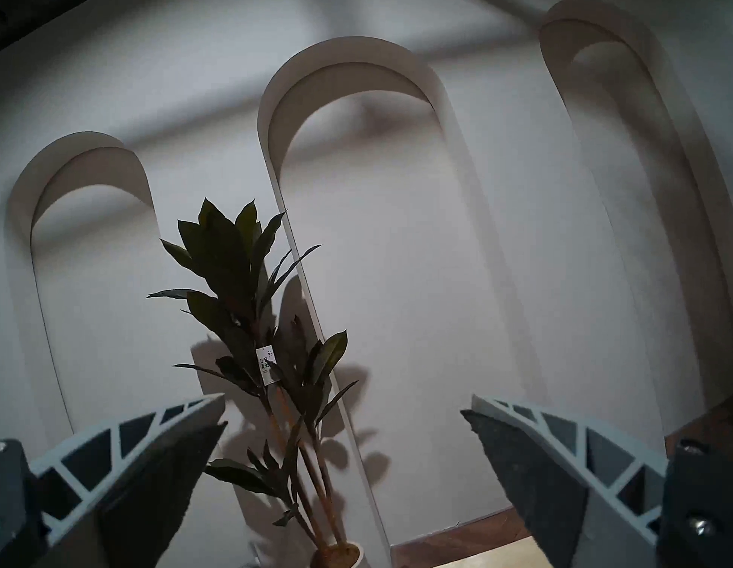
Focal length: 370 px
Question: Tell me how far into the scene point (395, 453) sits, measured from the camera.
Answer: ~156.7 centimetres.

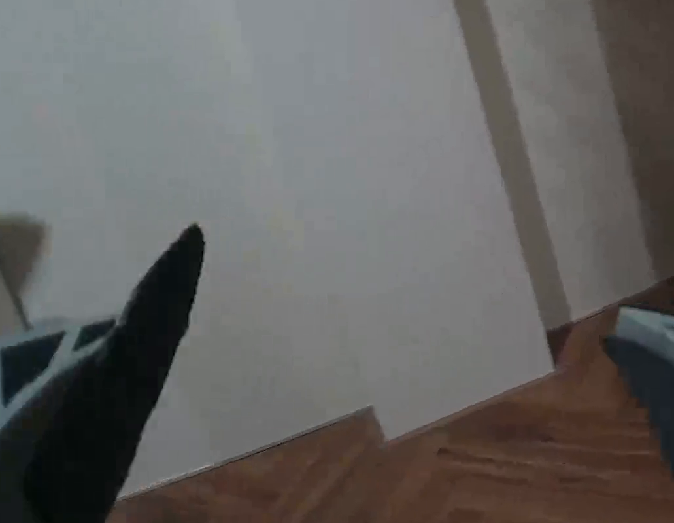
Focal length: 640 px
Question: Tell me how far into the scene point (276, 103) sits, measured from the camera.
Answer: ~147.0 centimetres.

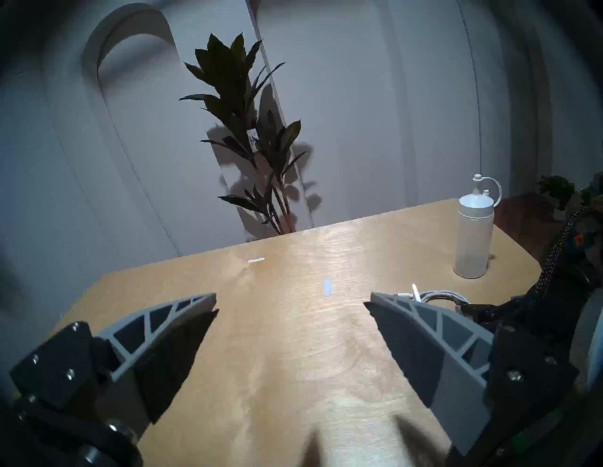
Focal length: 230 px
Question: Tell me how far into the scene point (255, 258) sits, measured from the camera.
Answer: ~57.7 centimetres.

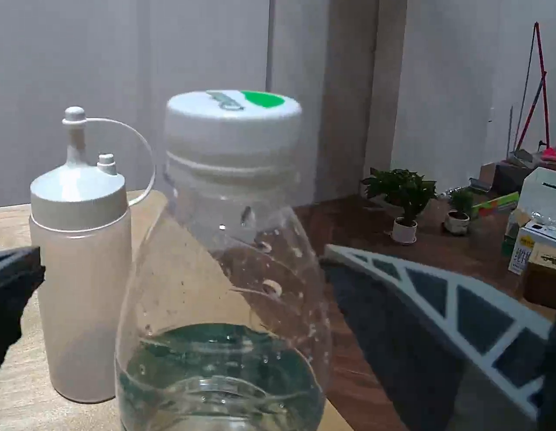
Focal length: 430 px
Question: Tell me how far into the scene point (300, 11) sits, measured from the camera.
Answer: ~188.7 centimetres.

